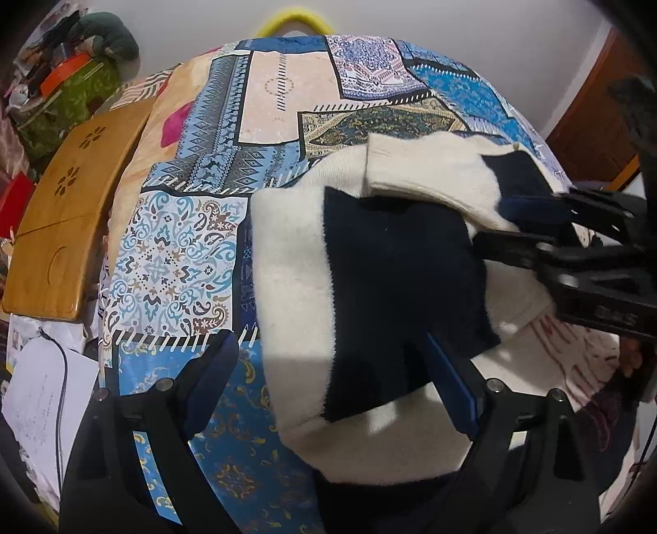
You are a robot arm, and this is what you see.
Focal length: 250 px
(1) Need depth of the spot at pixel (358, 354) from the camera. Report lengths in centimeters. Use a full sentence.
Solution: The spot at pixel (358, 354) has a depth from the camera of 12 cm.
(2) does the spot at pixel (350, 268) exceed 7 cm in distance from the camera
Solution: Yep.
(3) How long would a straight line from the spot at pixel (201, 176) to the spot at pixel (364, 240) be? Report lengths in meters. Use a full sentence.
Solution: The actual distance between the spot at pixel (201, 176) and the spot at pixel (364, 240) is close to 0.20 m.
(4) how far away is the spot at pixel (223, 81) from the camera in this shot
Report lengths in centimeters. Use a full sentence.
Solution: Along the camera's viewing axis, the spot at pixel (223, 81) is 34 cm out.
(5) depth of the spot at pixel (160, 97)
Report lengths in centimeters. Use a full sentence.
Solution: The distance from the camera to the spot at pixel (160, 97) is 35 cm.
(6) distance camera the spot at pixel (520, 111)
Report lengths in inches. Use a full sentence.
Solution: The range from the camera to the spot at pixel (520, 111) is 51 in.
